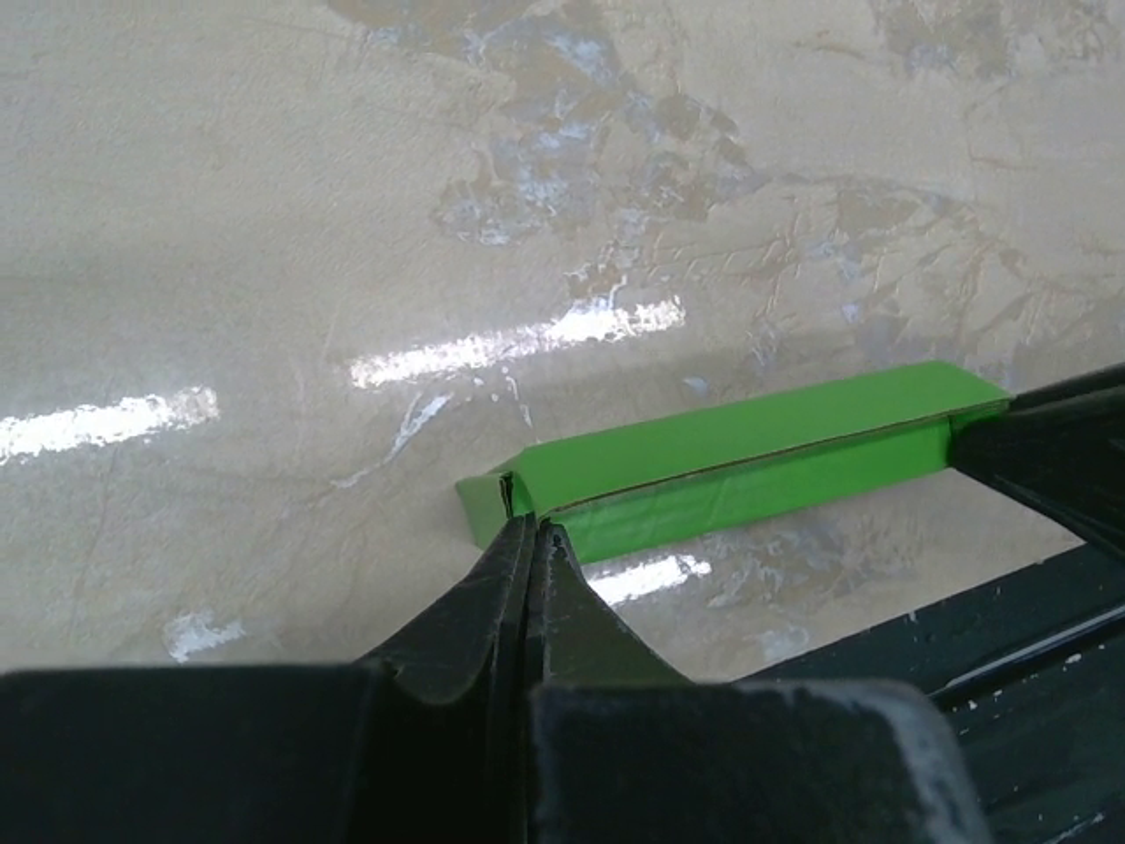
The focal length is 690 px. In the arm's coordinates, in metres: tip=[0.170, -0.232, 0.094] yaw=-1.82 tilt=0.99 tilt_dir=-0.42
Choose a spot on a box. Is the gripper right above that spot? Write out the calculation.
Box: at (739, 458)
Spot straight below the gripper: (484, 532)
Offset right in the picture ~ 0.045 m
Offset up in the picture ~ 0.019 m
Picture right, in the arm's axes = (cos(yaw), sin(yaw)) = (cos(-1.82), sin(-1.82)) = (-0.247, -0.969)
Picture up, in the arm's axes = (-sin(yaw), cos(yaw)) = (0.969, -0.247)
Move = offset right * picture right + offset up * picture up = 0.045 * (-0.247, -0.969) + 0.019 * (0.969, -0.247) = (0.007, -0.048) m
Goal = tip + move = (0.170, -0.232) + (0.007, -0.048) = (0.177, -0.280) m
Length of the move = sqrt(0.007**2 + (-0.048)**2) = 0.049 m
Lined up (within 0.02 m)? 0.049 >= 0.02, so no
